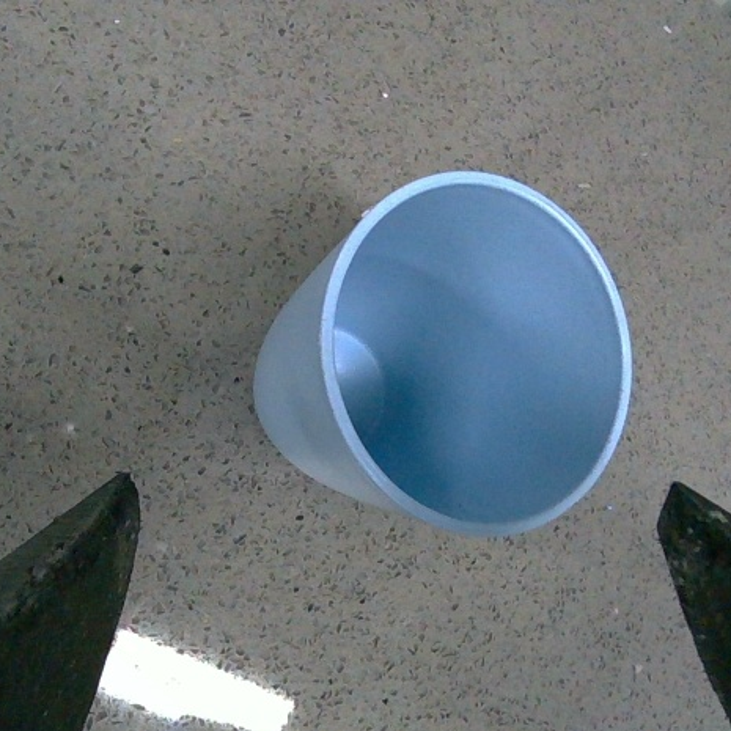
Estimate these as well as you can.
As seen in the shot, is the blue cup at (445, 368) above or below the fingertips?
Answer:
The blue cup at (445, 368) appears above the fingertips in the shot.
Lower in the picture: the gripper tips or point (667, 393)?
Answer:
In the picture, the gripper tips appear lower than point (667, 393).
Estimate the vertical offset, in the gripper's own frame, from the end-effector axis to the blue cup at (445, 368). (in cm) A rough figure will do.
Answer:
It's 3 cm down.
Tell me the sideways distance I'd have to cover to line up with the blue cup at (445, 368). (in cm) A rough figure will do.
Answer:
Maybe 3 cm to the right.
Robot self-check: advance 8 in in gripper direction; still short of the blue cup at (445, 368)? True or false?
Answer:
False
